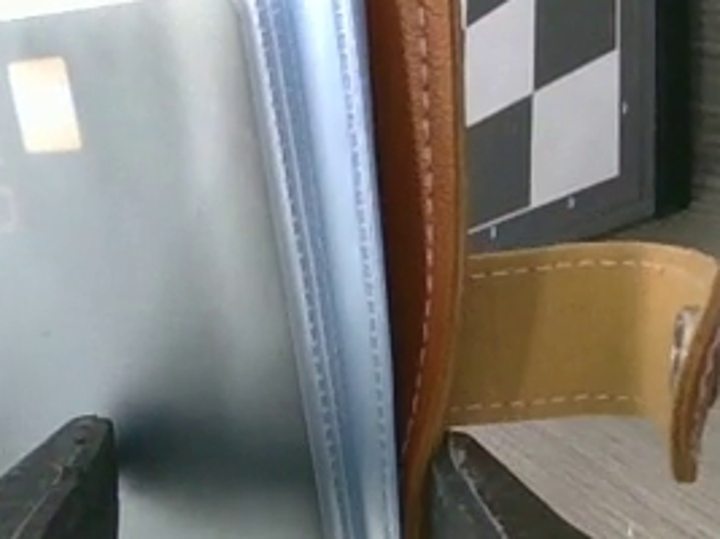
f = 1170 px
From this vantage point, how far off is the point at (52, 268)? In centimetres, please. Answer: Roughly 13.7 centimetres.
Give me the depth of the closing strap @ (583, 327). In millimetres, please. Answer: Roughly 140 millimetres.
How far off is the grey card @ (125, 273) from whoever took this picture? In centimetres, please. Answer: Roughly 13.4 centimetres.
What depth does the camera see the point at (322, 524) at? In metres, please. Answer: Roughly 0.136 metres.
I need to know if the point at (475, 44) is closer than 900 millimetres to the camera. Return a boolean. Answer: True
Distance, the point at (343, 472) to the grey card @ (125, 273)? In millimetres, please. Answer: Roughly 34 millimetres.
